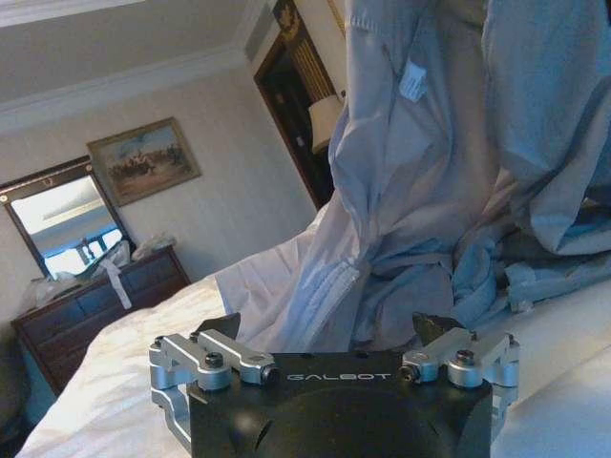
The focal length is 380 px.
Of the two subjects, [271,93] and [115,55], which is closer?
[115,55]

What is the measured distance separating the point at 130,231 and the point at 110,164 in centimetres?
62.1

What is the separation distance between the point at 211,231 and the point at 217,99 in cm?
135.1

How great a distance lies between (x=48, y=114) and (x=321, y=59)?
235.4 centimetres

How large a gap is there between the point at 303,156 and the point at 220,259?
1363mm

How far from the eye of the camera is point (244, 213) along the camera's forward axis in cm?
380.7

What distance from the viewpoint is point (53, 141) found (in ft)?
10.41

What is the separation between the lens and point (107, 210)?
325.8cm

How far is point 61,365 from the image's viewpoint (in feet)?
8.67

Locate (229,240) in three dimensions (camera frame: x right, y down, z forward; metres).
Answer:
(-0.765, 0.069, 3.713)

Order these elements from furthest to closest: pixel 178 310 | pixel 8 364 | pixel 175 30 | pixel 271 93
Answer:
pixel 271 93 > pixel 175 30 > pixel 8 364 > pixel 178 310

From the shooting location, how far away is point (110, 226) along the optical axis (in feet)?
10.68

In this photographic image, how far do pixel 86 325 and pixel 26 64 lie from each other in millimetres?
1949

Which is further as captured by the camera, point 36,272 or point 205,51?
point 205,51

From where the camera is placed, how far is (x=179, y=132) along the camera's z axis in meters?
3.62

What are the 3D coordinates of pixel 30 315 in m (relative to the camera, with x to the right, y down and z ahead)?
(-1.926, 0.567, 2.590)

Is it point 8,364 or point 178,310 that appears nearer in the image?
point 178,310

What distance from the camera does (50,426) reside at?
578 mm

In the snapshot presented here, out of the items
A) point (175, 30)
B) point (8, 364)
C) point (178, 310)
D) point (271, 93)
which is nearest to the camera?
point (178, 310)

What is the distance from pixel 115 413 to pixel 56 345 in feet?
8.97

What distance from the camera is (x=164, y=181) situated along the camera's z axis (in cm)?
351.8

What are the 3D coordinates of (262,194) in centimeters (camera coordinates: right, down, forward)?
(-46.7, -41.2, 390.4)

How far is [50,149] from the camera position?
3158mm
